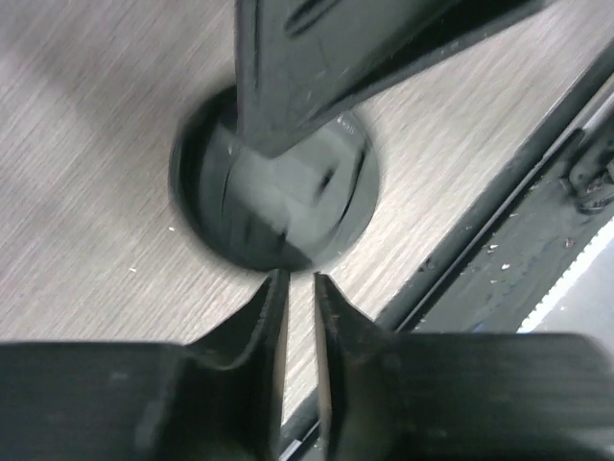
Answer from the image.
Query: Need the farther of pixel (x=528, y=203) and pixel (x=67, y=391) from the camera.
Result: pixel (x=528, y=203)
Query: Straight-line distance, pixel (x=269, y=372) to pixel (x=294, y=308) in cm?
Result: 20.7
Query: Camera distance of pixel (x=180, y=22) in cm?
Result: 20.2
Query: What distance separates pixel (x=500, y=155) from the camera in cm?
Result: 30.7
Query: How far into the scene is pixel (x=269, y=372), counting from the camera in cm?
Result: 7.6
Query: If I'm looking through this camera, how far away is pixel (x=453, y=296) in cm?
Result: 33.5
